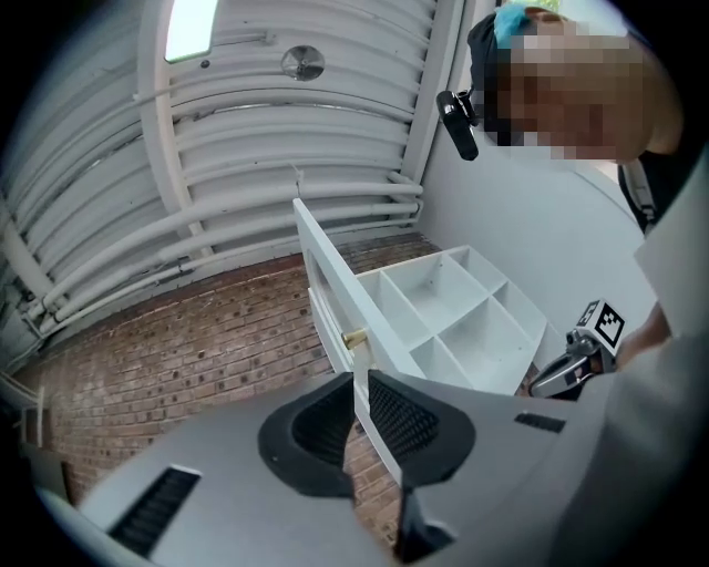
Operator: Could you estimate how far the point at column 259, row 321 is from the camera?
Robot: 756 mm
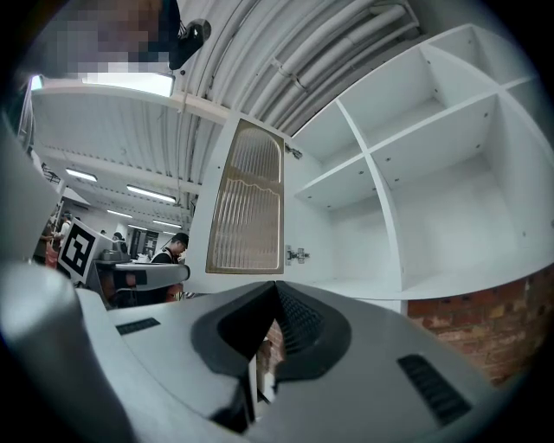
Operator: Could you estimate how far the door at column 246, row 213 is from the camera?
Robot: 356 mm
